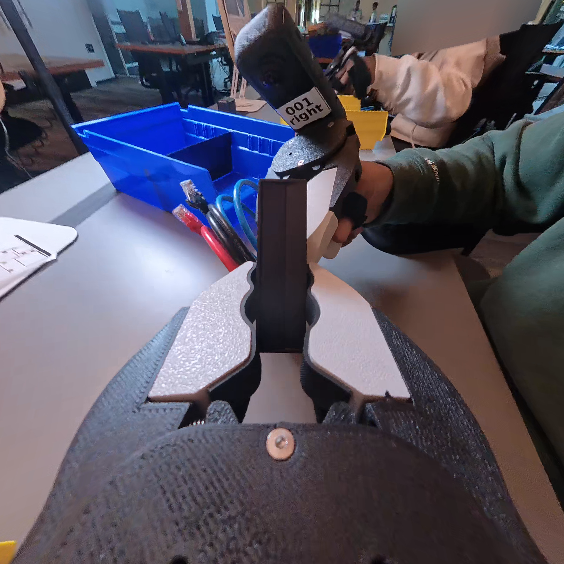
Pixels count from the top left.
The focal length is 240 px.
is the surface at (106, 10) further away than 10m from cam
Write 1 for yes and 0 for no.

0

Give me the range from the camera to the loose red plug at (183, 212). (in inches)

Approximately 6.9in

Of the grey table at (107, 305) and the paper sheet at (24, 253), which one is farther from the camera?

The paper sheet

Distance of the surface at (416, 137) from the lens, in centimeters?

Approximately 84.3cm

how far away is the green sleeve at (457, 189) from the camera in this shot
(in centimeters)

Approximately 29.0cm

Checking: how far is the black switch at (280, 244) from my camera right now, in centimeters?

Approximately 11.4cm

